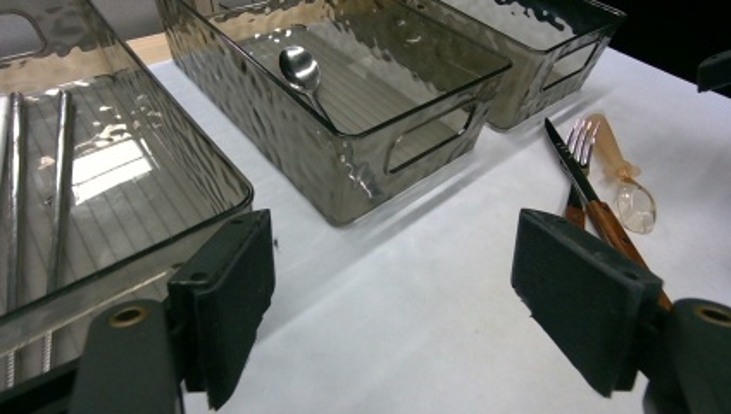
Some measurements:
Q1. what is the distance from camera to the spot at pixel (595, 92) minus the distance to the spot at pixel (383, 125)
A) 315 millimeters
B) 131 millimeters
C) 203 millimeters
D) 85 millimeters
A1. C) 203 millimeters

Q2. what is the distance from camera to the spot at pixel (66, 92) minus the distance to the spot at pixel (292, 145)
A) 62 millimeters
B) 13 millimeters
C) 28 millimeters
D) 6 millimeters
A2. A) 62 millimeters

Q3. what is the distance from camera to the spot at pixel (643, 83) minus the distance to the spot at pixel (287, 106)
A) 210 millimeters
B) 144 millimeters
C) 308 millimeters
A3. A) 210 millimeters

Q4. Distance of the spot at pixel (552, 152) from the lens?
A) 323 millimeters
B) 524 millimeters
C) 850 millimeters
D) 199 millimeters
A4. A) 323 millimeters

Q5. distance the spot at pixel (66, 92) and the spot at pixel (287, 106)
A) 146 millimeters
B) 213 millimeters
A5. B) 213 millimeters

